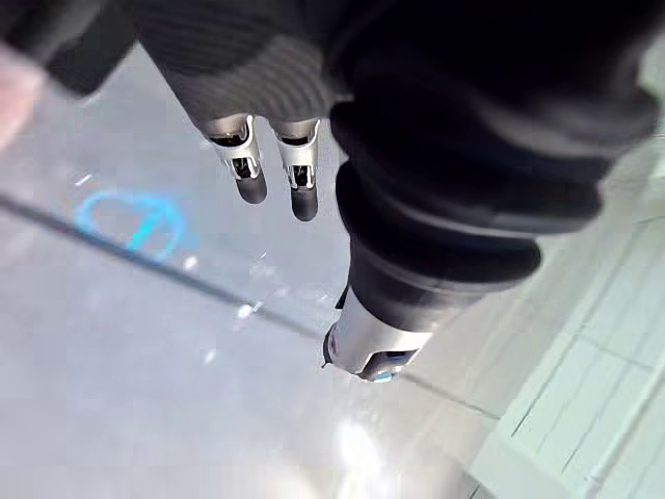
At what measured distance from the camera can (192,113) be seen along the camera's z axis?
7.1 cm

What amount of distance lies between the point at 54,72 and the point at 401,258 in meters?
0.154

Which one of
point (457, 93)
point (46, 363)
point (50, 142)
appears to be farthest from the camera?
point (46, 363)

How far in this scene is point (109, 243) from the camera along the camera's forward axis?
18.3 centimetres

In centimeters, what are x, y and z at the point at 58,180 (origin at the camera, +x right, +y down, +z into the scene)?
(-14.0, -4.1, 15.7)

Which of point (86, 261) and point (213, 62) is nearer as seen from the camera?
point (213, 62)

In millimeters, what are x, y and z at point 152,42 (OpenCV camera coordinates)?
(-37, -43, 62)

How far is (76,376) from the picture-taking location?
7.99 inches

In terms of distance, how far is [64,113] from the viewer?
0.149 m

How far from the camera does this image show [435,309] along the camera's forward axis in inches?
3.00

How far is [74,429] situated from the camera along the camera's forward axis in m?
0.217

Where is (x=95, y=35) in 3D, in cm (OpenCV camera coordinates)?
(-9.6, -8.9, 12.2)

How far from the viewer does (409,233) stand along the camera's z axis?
6.7 cm

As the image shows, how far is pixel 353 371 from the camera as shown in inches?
4.83

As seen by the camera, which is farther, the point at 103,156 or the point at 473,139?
the point at 103,156

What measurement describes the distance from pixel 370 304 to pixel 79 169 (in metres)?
0.170

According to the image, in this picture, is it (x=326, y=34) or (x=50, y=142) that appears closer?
(x=326, y=34)

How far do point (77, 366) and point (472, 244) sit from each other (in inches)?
9.72

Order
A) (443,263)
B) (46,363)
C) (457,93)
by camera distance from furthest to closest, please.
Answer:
1. (46,363)
2. (443,263)
3. (457,93)

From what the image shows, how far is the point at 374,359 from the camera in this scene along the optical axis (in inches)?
4.33

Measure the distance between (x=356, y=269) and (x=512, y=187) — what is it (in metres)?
0.044

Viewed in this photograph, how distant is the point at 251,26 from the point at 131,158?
15.6 cm

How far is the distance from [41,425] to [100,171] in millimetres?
169
